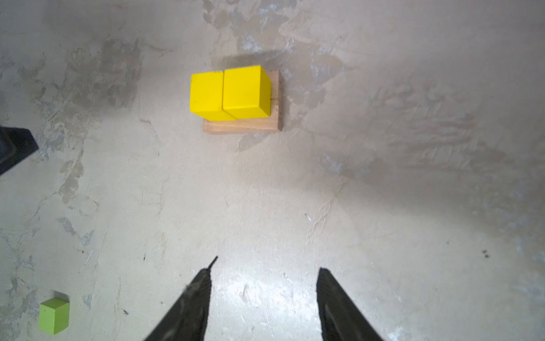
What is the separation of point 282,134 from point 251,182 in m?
0.051

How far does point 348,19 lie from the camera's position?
177 millimetres

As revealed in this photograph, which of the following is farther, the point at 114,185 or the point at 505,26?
the point at 114,185

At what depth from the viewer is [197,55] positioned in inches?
8.52

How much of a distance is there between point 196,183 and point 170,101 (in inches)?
3.64

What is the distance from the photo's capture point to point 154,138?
8.98 inches

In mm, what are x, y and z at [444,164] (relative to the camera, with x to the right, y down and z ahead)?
(127, -4, 157)

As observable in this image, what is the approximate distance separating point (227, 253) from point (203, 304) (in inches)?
4.71

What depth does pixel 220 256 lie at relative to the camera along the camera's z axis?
0.663 feet

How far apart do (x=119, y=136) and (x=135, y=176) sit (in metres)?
0.054

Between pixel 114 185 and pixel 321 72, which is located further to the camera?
pixel 114 185

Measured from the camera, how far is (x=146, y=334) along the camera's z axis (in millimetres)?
223

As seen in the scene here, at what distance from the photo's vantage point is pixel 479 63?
0.503 ft

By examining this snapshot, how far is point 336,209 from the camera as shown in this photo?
0.176m

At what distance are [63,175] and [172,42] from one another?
0.226 meters

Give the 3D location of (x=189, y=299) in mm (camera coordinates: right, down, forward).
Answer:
(-30, 43, 74)

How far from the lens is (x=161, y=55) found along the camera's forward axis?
0.229 m

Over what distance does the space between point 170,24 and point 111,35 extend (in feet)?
0.307

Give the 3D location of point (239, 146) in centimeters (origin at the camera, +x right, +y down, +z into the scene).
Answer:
(-3.3, -2.2, 20.0)

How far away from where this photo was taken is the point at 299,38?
0.188 m

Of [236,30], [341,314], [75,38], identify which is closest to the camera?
[341,314]

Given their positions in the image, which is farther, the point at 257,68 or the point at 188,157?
the point at 188,157

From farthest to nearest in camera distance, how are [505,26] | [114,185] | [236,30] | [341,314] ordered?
[114,185], [236,30], [505,26], [341,314]
